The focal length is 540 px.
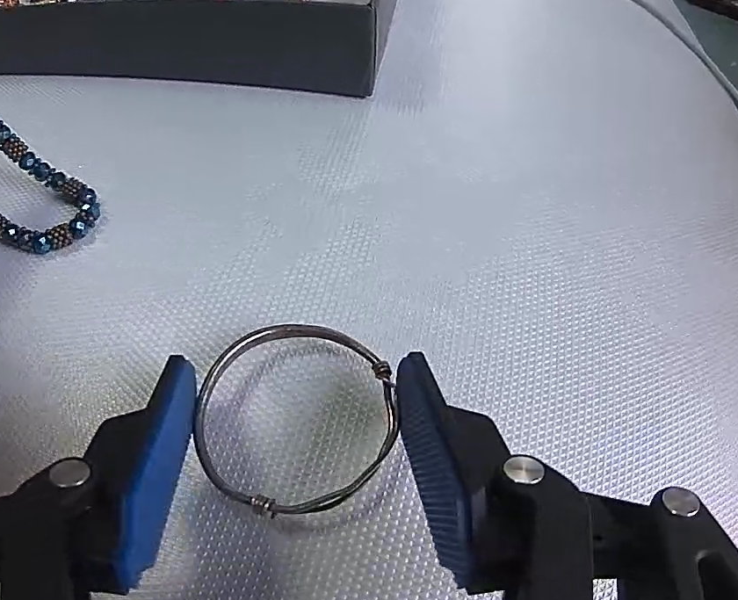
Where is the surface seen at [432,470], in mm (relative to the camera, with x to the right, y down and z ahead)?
(12, 30, 93)

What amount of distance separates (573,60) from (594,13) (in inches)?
2.73

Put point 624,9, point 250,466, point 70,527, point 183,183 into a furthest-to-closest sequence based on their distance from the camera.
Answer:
point 624,9, point 183,183, point 250,466, point 70,527

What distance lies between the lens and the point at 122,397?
131 millimetres

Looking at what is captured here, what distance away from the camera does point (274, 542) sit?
0.115 meters

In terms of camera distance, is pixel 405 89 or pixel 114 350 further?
pixel 405 89

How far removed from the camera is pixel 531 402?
0.138 meters

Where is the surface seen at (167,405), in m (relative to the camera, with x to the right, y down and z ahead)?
(-0.038, 0.021, 0.096)

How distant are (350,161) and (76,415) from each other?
0.399ft

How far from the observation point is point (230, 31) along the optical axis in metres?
0.185

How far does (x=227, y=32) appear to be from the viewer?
186mm

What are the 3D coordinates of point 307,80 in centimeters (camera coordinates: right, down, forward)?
(-2.3, -8.7, 20.1)

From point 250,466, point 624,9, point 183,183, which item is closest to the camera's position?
point 250,466

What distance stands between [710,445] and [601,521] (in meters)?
0.082

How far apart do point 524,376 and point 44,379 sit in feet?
0.435

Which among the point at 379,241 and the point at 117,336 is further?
the point at 379,241

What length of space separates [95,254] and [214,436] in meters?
0.075

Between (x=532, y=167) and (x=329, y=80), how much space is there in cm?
8.6

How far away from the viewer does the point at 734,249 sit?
0.172 metres

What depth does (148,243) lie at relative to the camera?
16.0 centimetres

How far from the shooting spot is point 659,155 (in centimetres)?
19.8

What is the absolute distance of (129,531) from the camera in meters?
0.066

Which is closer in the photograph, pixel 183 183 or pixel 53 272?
pixel 53 272
